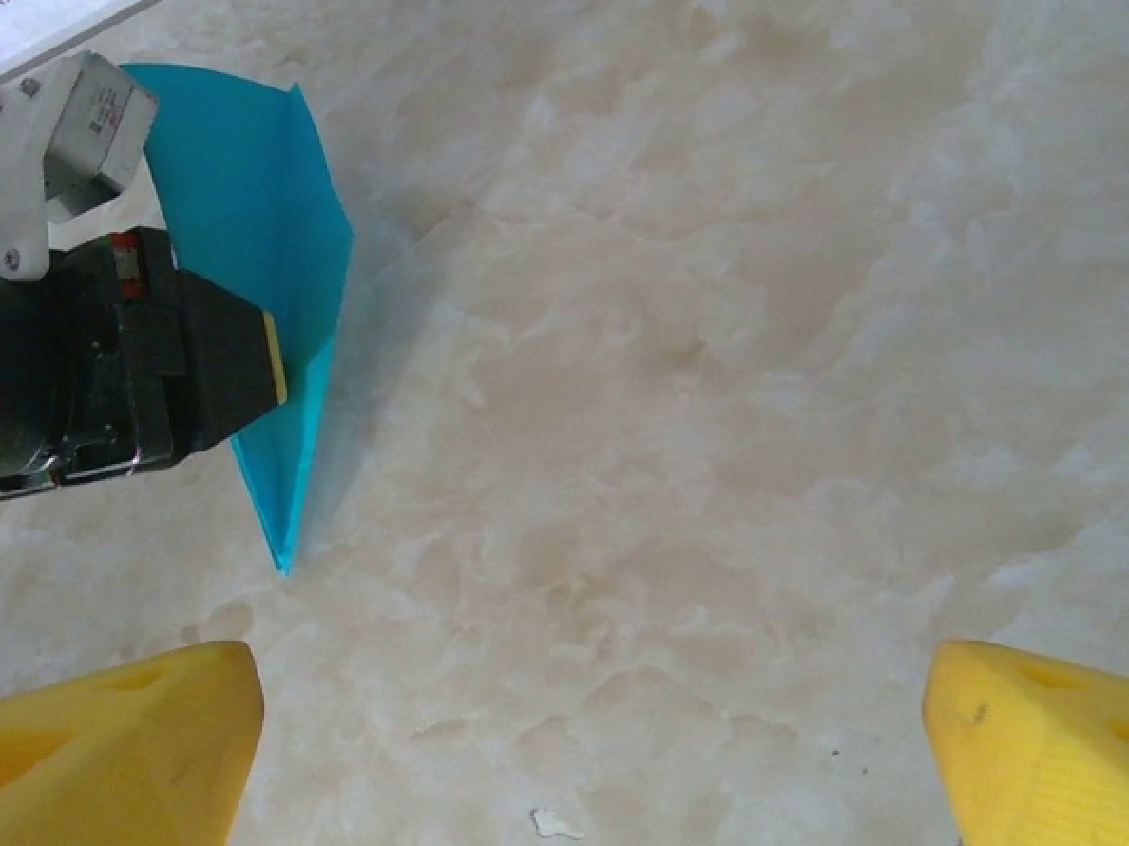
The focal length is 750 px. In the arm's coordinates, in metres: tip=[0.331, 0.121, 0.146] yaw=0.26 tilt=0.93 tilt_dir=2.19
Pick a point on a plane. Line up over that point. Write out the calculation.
Plane: at (265, 257)
Going straight down, the gripper lands at: (798, 695)
Offset right in the picture ≈ -0.178 m
Offset up in the picture ≈ 0.161 m
Picture right, in the arm's axes = (cos(yaw), sin(yaw)) = (cos(0.26), sin(0.26)) = (0.966, 0.257)
Picture up, in the arm's axes = (-sin(yaw), cos(yaw)) = (-0.257, 0.966)
Move = offset right · picture right + offset up · picture up = -0.178 · (0.966, 0.257) + 0.161 · (-0.257, 0.966) = (-0.213, 0.110) m
Target = tip + move = (0.331, 0.121) + (-0.213, 0.110) = (0.118, 0.231) m
Length of the move = √((-0.213)² + 0.110²) = 0.240 m
Lined up already (within 0.02 m)? 0.240 ≥ 0.02, so no
